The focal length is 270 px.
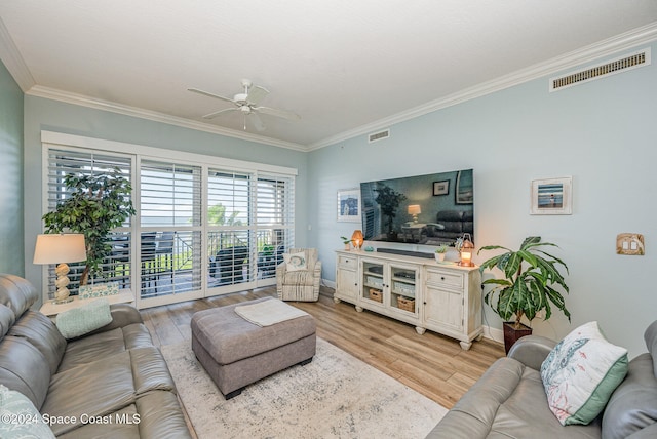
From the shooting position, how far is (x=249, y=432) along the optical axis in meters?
1.74

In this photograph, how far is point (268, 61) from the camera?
8.70 feet

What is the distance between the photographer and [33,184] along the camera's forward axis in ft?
10.6

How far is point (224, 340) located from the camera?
2.06m

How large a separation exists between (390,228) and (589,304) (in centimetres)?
219

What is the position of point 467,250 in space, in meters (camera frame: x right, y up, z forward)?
(1.54, -0.35, 2.98)

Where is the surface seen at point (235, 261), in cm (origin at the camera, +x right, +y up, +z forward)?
(-166, -74, 482)

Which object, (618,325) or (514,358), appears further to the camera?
(618,325)

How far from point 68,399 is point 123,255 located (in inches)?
115

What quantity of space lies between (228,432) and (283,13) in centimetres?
296

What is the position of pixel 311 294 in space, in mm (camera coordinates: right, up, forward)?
(-273, -1217, 4359)

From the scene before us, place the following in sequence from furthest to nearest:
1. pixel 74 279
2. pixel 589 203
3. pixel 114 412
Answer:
pixel 74 279 > pixel 589 203 > pixel 114 412

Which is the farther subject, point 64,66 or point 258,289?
point 258,289

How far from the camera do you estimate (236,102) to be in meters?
2.83

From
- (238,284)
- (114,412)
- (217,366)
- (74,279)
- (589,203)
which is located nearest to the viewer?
(114,412)

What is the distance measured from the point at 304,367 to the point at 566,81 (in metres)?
3.68

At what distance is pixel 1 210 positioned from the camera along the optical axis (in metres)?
2.52

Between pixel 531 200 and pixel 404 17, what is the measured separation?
85.3 inches

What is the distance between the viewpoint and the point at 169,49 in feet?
8.10

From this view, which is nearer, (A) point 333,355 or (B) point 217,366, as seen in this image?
(B) point 217,366

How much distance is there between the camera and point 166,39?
2328mm

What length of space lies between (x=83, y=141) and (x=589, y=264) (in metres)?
5.79

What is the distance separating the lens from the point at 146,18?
209cm
